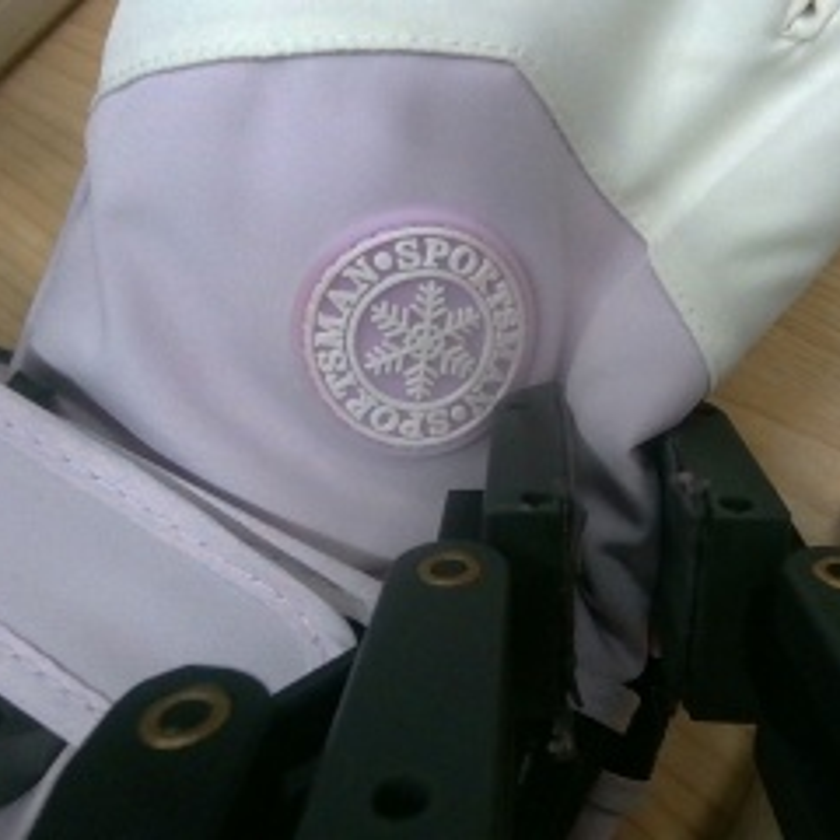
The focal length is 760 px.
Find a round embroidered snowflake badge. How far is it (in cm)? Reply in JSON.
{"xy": [418, 306], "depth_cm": 8.7}
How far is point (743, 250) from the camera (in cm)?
8.9
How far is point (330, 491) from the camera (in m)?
0.090
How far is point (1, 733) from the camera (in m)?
0.073
